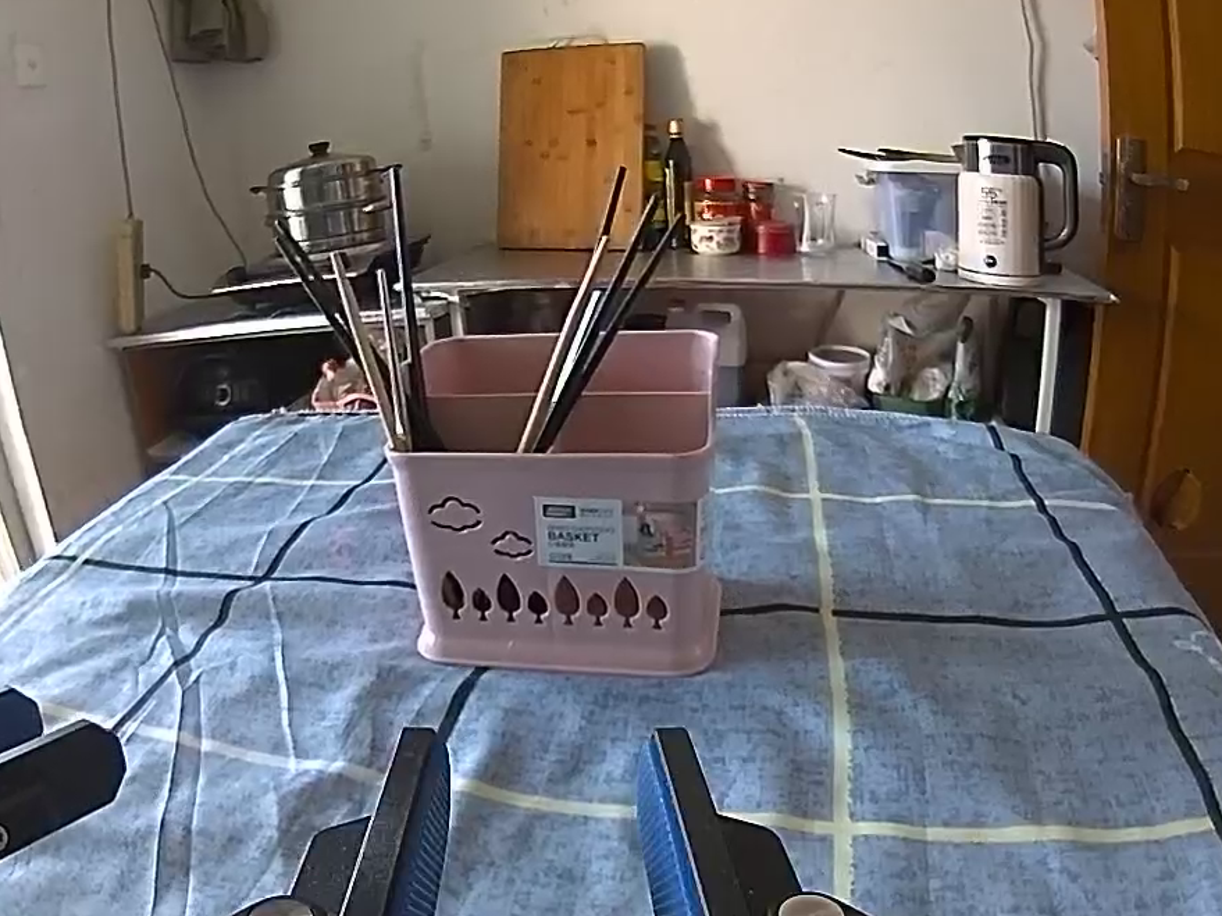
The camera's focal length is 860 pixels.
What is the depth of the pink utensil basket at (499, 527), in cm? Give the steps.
Real size ≈ 13.7 cm
Opposite edges: (401, 506), (704, 502)
Size in the image = sqrt((704 - 401)^2 + (506 - 502)^2) = 303 px
Depth = focal length * real size / size in the image = 860 * 13.7 / 303 = 38.9 cm
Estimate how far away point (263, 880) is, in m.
0.291
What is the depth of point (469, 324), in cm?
145.9
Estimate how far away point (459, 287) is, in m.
1.384
